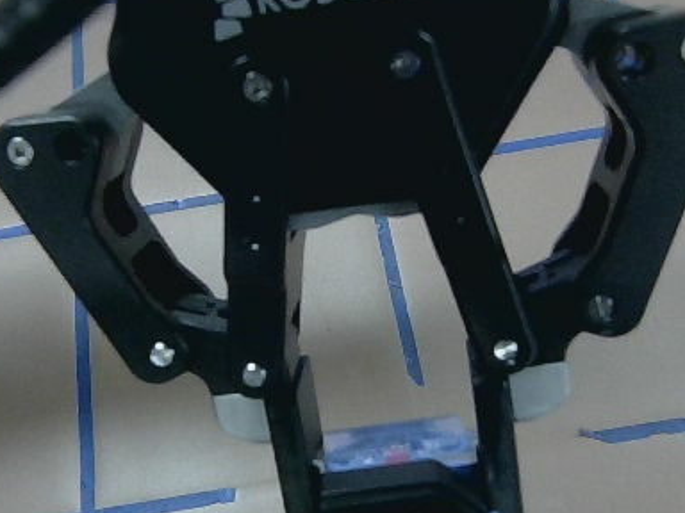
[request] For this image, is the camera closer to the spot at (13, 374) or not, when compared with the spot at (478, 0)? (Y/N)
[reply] N.
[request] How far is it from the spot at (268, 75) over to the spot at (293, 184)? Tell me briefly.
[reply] My estimate is 2.0 cm.
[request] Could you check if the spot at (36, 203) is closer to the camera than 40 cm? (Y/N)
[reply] Y.
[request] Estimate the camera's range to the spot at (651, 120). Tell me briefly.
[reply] Roughly 14.6 cm from the viewpoint.
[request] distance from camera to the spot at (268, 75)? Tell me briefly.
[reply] Around 14.6 cm.
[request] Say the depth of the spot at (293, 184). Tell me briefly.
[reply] It's about 15.3 cm away.
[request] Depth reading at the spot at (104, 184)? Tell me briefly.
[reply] Roughly 16.2 cm.
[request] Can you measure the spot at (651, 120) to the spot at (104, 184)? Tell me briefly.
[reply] About 10.2 cm.
